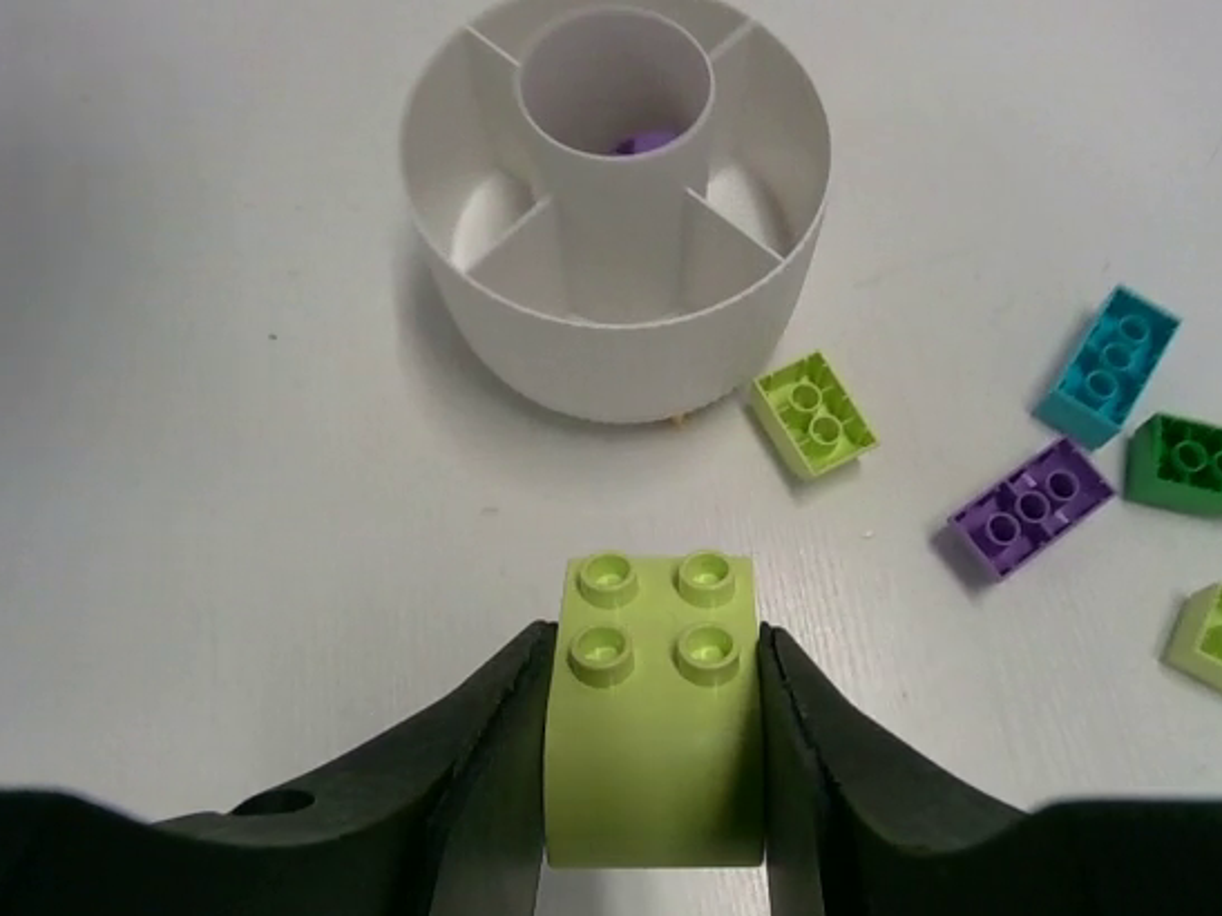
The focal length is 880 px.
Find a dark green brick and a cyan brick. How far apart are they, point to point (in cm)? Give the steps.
Dark green brick: at (1200, 465), depth ≈ 35.1 cm
Cyan brick: at (1109, 365), depth ≈ 36.4 cm
Gap across the image ≈ 5.3 cm
Depth gap = 36.4 − 35.1 = 1.3 cm
Distance = √(gap across the image² + depth gap²) = √(5.3² + 1.3²) = 5.5 cm
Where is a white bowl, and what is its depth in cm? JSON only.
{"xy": [653, 369], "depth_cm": 30.1}
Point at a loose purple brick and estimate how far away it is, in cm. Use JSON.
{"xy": [1028, 506], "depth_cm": 35.0}
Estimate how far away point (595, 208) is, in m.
0.28
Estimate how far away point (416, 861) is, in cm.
7.1
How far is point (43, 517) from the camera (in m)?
0.34
